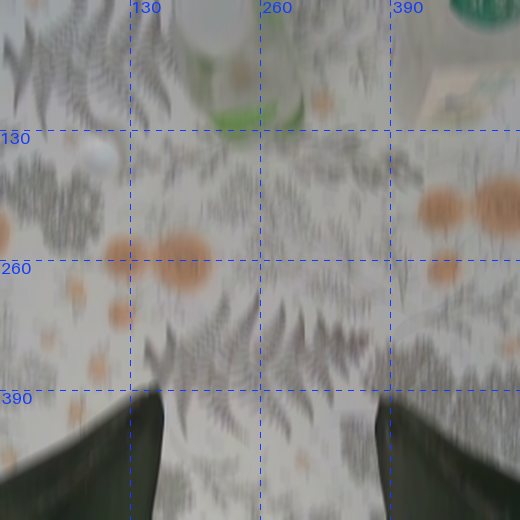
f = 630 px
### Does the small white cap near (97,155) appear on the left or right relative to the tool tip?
left

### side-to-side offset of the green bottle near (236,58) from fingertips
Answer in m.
left by 0.017

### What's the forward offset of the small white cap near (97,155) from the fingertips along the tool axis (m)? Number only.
0.281

